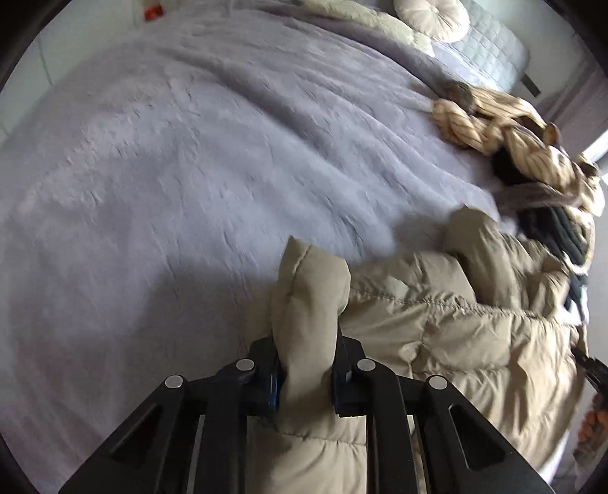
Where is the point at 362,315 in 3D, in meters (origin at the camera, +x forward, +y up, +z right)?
(0.127, -0.030, 0.032)

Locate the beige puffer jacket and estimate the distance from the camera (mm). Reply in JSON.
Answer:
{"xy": [437, 327], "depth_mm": 129}

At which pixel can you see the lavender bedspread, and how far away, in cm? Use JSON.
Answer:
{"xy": [182, 160], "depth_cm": 18.0}

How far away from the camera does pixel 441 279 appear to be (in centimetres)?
14.8

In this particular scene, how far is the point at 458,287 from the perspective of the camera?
147 millimetres

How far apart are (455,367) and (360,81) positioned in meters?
0.426

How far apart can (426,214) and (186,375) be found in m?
0.263

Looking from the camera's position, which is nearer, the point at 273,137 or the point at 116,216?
the point at 116,216

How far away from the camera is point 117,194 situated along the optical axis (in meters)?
0.154

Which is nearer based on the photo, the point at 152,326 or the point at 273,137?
the point at 152,326

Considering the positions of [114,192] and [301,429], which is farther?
[114,192]

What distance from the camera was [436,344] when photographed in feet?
0.411

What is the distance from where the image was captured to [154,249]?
15.1 cm

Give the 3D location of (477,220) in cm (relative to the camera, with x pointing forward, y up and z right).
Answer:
(17.2, 3.8, 15.7)

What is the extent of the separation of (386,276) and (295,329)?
3.35 inches

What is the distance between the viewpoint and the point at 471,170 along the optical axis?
29.5 centimetres

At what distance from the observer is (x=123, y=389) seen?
112mm

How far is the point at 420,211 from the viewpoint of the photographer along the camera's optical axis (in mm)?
226

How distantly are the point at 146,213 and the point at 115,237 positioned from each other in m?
0.034
